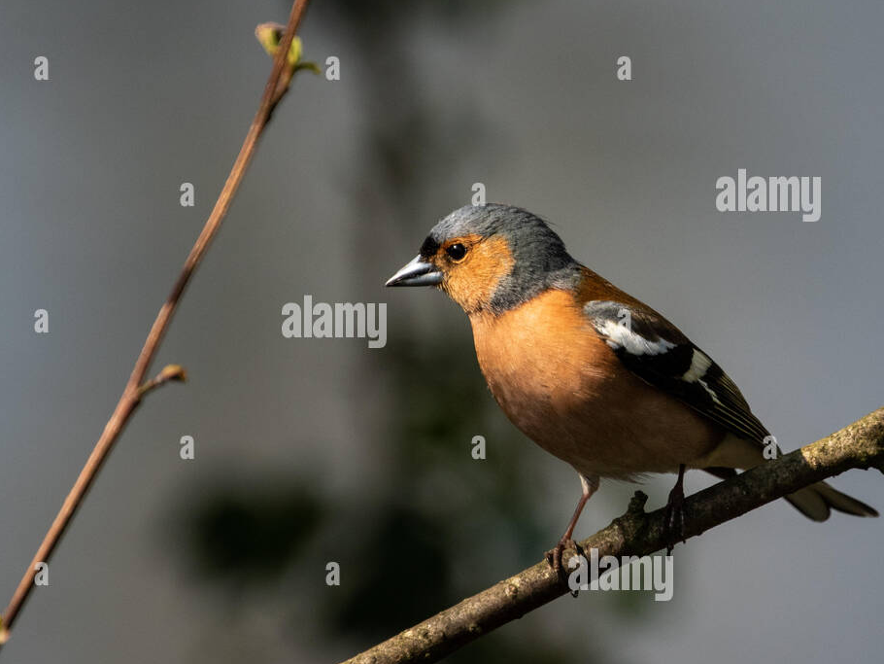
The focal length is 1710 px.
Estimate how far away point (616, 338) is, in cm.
40.4
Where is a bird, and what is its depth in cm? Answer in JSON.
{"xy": [595, 364], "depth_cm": 39.4}
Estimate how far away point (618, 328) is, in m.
0.407
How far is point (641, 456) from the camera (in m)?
0.393
